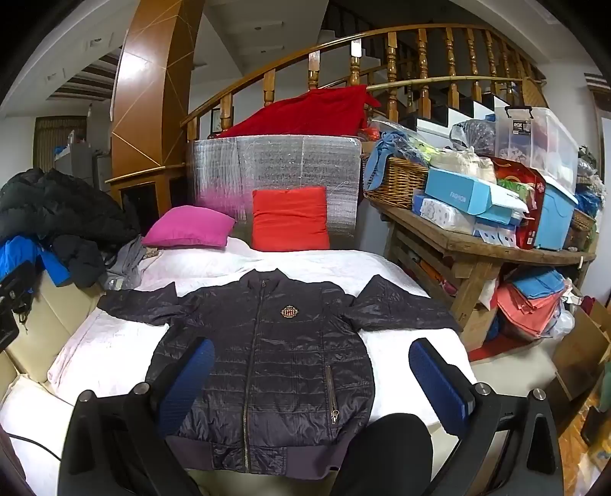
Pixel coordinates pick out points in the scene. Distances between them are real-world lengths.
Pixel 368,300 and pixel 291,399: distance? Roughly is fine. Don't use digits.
thirty-two centimetres
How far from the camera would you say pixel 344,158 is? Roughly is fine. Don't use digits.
one hundred fifteen centimetres
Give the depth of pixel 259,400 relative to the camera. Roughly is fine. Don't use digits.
thirty-nine centimetres
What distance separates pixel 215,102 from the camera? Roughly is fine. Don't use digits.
one hundred one centimetres
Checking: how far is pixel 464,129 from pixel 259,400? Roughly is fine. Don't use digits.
one hundred forty-three centimetres
